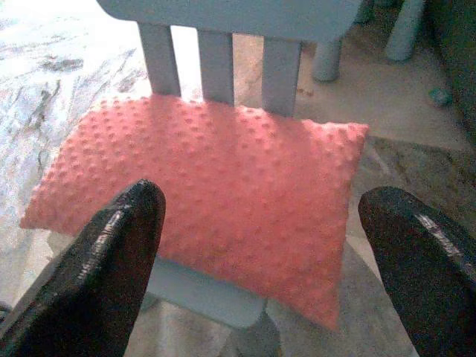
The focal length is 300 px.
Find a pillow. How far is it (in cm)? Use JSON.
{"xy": [216, 190], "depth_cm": 34.0}
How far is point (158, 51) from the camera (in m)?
0.44
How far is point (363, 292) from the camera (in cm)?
63.5
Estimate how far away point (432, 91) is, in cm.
89.3
